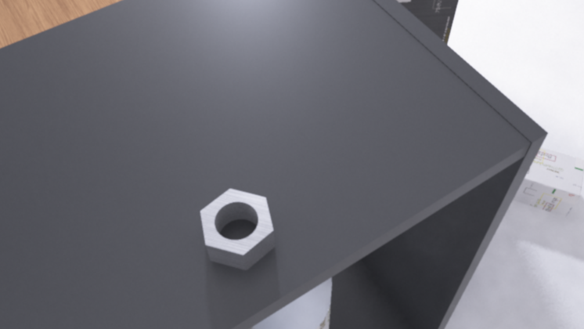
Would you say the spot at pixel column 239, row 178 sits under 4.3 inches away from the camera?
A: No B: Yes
A
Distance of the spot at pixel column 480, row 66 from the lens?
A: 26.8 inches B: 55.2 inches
A
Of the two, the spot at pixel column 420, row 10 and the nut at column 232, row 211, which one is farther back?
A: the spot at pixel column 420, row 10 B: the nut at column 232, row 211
A
